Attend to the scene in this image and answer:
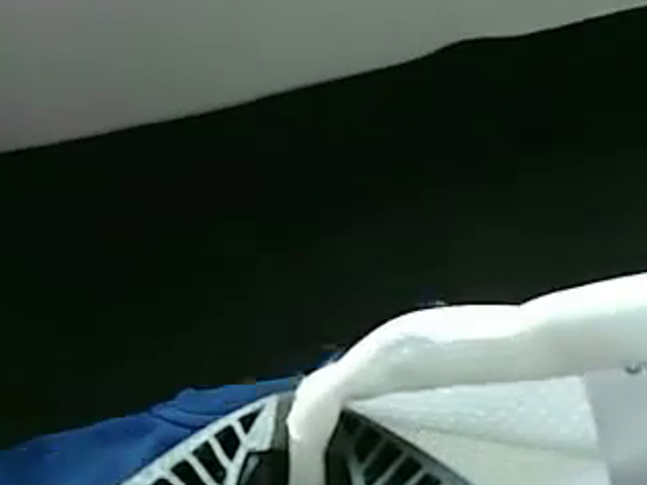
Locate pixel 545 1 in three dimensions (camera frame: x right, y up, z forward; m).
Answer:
(0.125, 0.136, 0.523)

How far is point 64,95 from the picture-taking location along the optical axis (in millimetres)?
608

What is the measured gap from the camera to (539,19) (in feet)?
1.754

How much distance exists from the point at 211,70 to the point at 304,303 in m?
0.173

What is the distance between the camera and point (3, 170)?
661mm

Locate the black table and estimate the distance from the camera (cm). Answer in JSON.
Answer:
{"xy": [549, 166], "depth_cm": 49.3}

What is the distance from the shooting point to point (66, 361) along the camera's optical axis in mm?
534

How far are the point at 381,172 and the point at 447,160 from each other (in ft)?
0.127

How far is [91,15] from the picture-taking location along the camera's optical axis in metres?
0.552

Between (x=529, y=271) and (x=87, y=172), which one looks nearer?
(x=529, y=271)

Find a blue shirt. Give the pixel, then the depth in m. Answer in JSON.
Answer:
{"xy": [82, 483], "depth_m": 0.455}

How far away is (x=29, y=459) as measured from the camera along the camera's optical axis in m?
0.479

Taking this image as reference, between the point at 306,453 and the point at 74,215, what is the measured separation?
1.660 feet

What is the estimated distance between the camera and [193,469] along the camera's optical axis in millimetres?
116

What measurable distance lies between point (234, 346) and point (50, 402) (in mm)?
111

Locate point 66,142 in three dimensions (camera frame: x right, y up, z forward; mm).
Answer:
(-174, 68, 646)

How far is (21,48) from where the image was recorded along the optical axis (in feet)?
1.895
